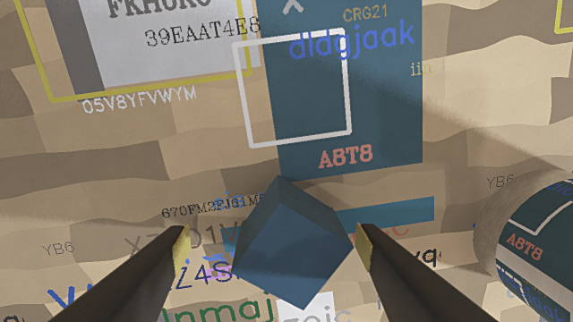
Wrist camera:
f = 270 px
Estimate the left/right move needed to align the gripper with the cube. Answer: 6 millimeters to the right.
In the eye-in-hand camera, how far vertically is the point at <383, 145> from the gripper's approach line? Answer: 37 millimeters up.
How much do the fingers need to go left or right to get in line with the point at <383, 145>? Answer: 52 millimeters to the right.
How far is the point at <327, 105> from the end of the gripper fingers? Answer: 63 millimeters.
Can you see if the point at <79, 233> is left of the fingertips? Write 1 for yes and 0 for no. Answer: 1
How much further along its pointing direction must the tool tip go to reach the level of the point at <383, 145>? Answer: 15 millimeters.
